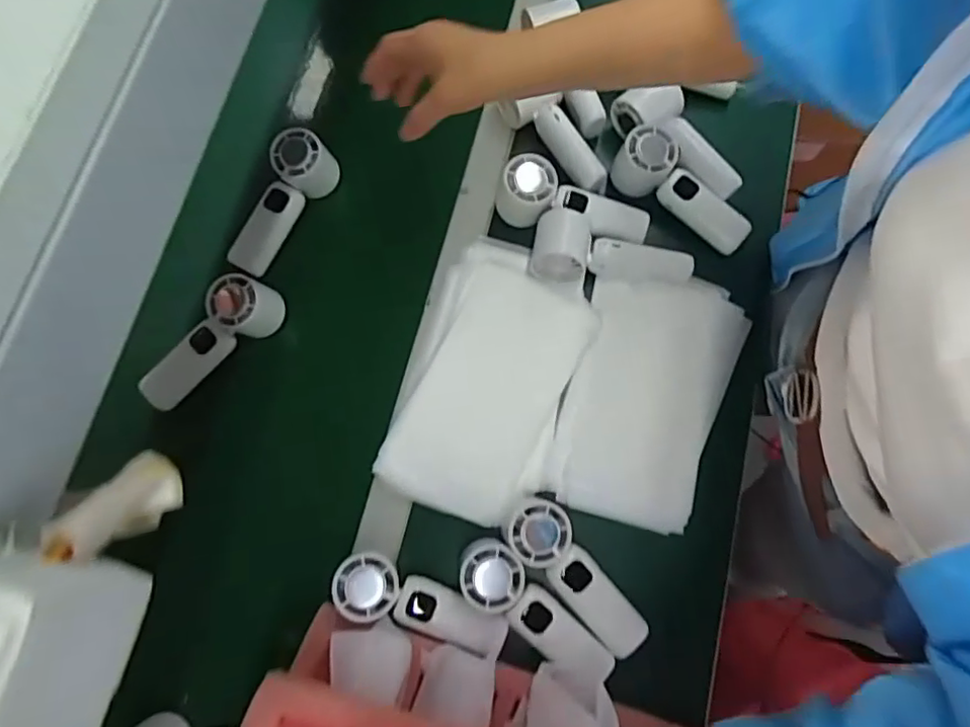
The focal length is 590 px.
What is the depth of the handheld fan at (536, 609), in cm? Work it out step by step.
Opposite edges: (472, 543), (603, 681)
Actual size: about 16.2 cm
Size in the image = sqrt((603 - 472)^2 + (681 - 543)^2) = 190 px
Depth = focal length * actual size / size in the image = 590 * 16.2 / 190 = 50.3 cm
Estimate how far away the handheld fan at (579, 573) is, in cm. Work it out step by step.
Opposite edges: (516, 503), (637, 649)
Actual size: about 16.4 cm
Size in the image = sqrt((637 - 516)^2 + (649 - 503)^2) = 190 px
Depth = focal length * actual size / size in the image = 590 * 16.4 / 190 = 50.9 cm
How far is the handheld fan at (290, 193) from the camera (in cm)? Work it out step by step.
Opposite edges: (313, 131), (255, 277)
Actual size: about 16.2 cm
Size in the image = sqrt((313 - 255)^2 + (277 - 131)^2) = 157 px
Depth = focal length * actual size / size in the image = 590 * 16.2 / 157 = 60.9 cm
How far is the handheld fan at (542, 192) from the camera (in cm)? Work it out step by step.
Opposite edges: (495, 198), (649, 217)
Actual size: about 15.8 cm
Size in the image = sqrt((649 - 495)^2 + (217 - 198)^2) = 155 px
Depth = focal length * actual size / size in the image = 590 * 15.8 / 155 = 60.1 cm
